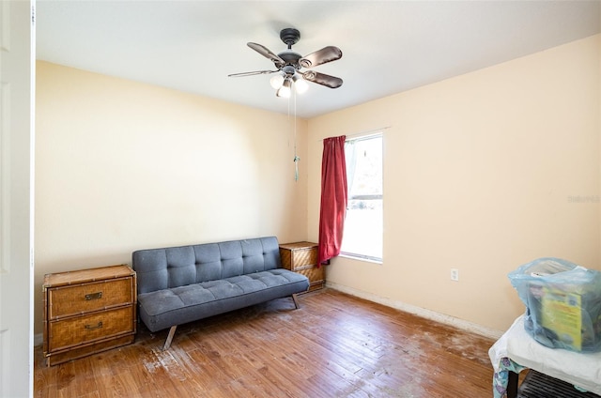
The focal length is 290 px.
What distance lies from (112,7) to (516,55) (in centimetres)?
312

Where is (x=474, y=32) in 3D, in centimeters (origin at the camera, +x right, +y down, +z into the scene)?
(128, -123, 211)

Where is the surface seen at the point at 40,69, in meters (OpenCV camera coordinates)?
(-2.29, -1.14, 2.53)

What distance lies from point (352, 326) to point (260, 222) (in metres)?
1.82

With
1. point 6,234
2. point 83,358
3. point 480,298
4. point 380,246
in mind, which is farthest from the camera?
point 380,246

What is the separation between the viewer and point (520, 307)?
2496 mm

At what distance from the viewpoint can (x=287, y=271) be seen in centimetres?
355

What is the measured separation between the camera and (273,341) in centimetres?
261

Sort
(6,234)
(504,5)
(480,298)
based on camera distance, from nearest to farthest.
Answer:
1. (6,234)
2. (504,5)
3. (480,298)

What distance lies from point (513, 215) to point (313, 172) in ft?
8.50

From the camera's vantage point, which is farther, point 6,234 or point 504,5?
point 504,5

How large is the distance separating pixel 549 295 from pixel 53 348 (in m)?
3.36

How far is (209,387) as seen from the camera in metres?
1.96

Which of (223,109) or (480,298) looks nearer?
(480,298)

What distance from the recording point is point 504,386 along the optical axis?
163cm

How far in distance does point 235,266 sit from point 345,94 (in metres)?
2.41

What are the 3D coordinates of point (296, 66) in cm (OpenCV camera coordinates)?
(-3, -98, 211)

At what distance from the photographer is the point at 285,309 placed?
132 inches

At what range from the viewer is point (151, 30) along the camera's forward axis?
2084mm

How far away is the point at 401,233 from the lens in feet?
11.0

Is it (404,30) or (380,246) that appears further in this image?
(380,246)

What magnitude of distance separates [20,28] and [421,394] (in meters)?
2.78

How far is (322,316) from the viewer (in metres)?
3.15
